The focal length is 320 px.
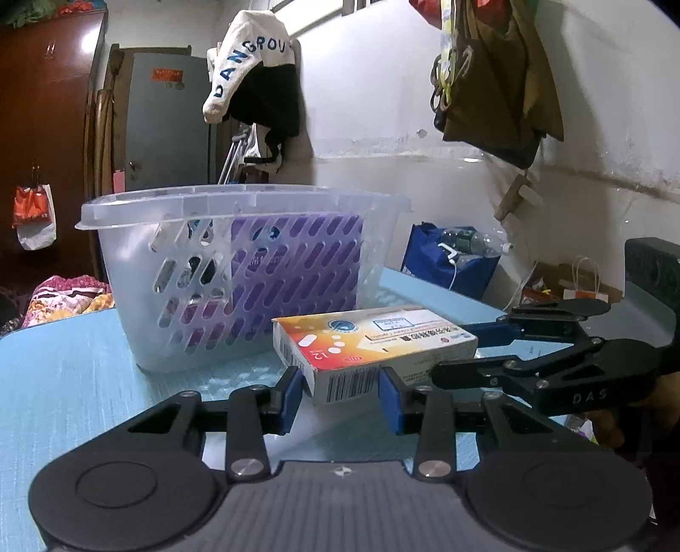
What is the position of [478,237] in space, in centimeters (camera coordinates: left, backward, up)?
(-35.5, -75.5, 16.5)

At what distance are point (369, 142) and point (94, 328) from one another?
106.1cm

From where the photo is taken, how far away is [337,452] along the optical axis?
0.165 m

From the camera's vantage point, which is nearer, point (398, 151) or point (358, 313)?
point (358, 313)

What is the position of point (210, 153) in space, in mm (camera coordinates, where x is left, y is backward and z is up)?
(1137, -2390, 1296)

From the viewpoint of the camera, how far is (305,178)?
54.01 inches

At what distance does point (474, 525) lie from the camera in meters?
0.044

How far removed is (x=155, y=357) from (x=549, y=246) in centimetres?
81.9

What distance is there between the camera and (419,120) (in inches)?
34.19

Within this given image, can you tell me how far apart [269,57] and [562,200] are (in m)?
1.344

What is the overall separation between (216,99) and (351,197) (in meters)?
1.178

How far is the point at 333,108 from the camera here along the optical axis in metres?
1.140

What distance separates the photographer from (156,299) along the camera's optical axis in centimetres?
18.4

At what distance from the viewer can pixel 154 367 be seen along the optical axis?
0.209 metres

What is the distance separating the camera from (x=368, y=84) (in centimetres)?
97.5

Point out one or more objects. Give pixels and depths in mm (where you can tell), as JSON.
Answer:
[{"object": "clear slotted plastic basket", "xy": [255, 204]}, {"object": "pale blue table", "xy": [64, 382]}, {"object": "medicine box", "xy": [374, 344], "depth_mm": 178}]

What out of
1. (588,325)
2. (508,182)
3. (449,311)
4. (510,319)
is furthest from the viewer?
(508,182)

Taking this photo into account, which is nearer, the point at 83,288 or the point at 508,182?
the point at 508,182
